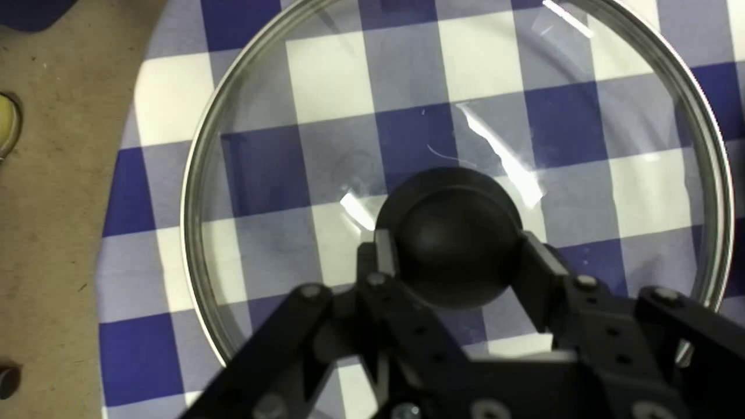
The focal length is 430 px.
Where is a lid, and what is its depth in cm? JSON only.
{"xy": [534, 92], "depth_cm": 24.0}
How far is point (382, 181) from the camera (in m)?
0.237
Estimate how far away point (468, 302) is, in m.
0.160
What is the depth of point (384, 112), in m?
0.236
